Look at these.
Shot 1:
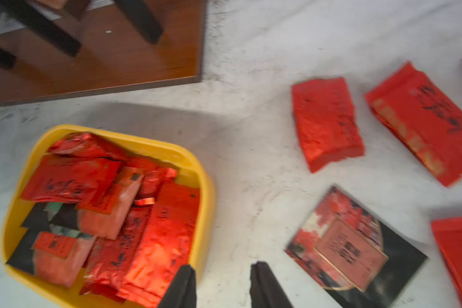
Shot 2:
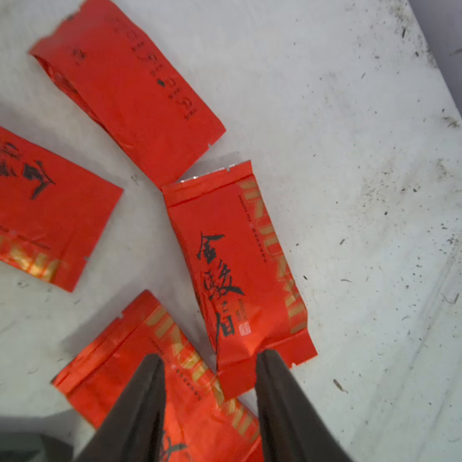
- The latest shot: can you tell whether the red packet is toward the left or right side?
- Left
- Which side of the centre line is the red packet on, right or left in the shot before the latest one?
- Right
